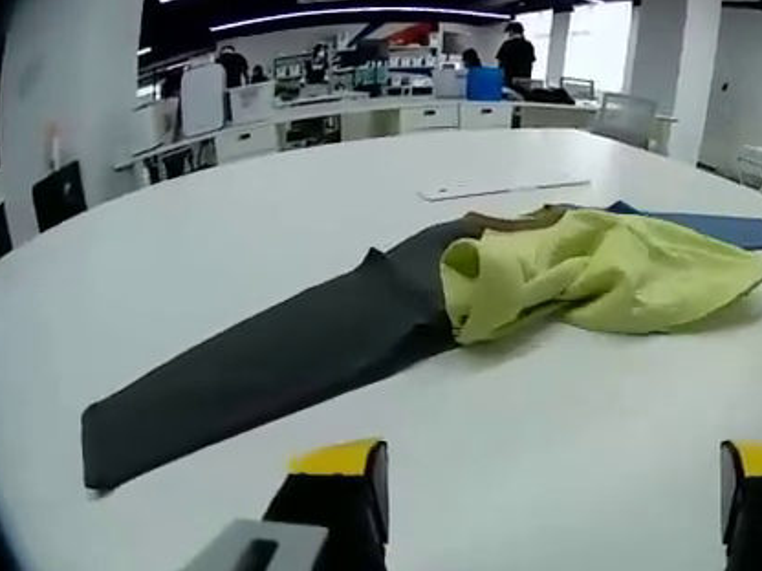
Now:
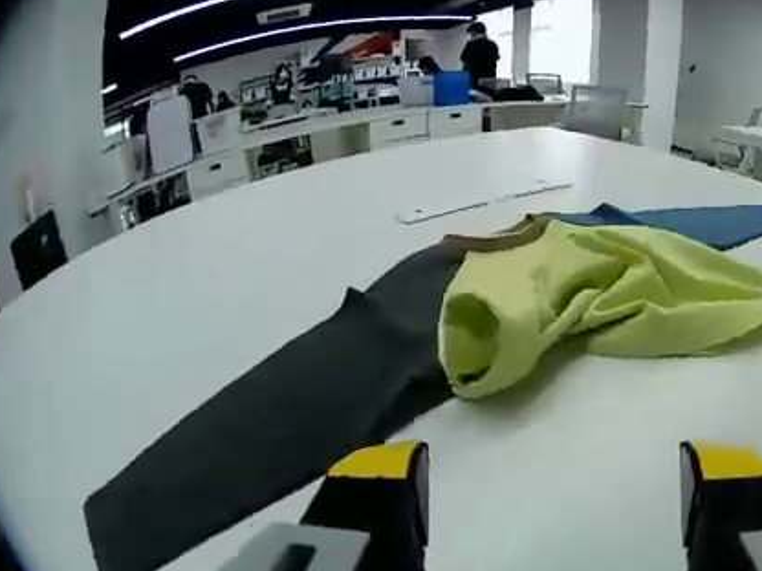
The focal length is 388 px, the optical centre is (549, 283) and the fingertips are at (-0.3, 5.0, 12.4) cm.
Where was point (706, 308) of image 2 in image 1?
[682, 288]
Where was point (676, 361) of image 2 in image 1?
[650, 337]
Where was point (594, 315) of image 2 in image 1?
[581, 286]
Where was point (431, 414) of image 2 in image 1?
[433, 359]
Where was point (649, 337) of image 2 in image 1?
[629, 314]
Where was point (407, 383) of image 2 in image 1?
[412, 330]
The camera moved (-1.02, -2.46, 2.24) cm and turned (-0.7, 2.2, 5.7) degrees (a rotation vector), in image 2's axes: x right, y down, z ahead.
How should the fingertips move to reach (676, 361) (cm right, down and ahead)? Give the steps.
Match in image 1: (650, 337)
Lens distortion: too large to triangulate
Depth by eye ≈ 26.1 cm
Right of the camera ≈ 9.1 cm
Down from the camera ≈ 5.5 cm
Offset = (right, down, depth) − fingertips = (9.1, 5.5, 26.1) − (-0.3, 5.0, 12.4) = (9.4, 0.5, 13.7) cm
If I closed now, would that point be between the fingertips? no
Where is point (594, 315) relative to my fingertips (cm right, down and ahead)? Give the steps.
Match in image 1: (581, 286)
Lens distortion: small
Without the rotation = (581, 286) rotated by (0.7, -2.2, -5.7) degrees = (566, 279)
Parallax in y = 279 − 315 = -36 px
Pixels from centre = 279 − 283 = -4 px
Depth = (focal length × move down − pixels from centre × move ahead) / parallax = (388 × (-2.46) − (-4) × 2.24) / (-36) = (-954.48 − (-8.96)) / (-36) = -945.52 / (-36) = 26.3 cm
Right of the camera = (x − centre x) × depth / focal length = (594 − 549) × 26.3 / 388 = 3.1 cm
Down from the camera = (y − centre y) × depth / focal length = (315 − 283) × 26.3 / 388 = 2.2 cm
Offset = (right, down, depth) − fingertips = (3.1, 2.2, 26.3) − (-0.3, 5.0, 12.4) = (3.4, -2.8, 13.9) cm
If I closed now, would that point be between the fingertips? no
